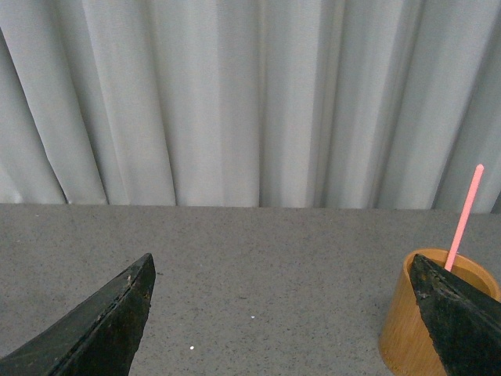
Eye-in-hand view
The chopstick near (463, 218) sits 30.3 cm from the gripper's fingertips.
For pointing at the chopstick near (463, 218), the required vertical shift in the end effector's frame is down.
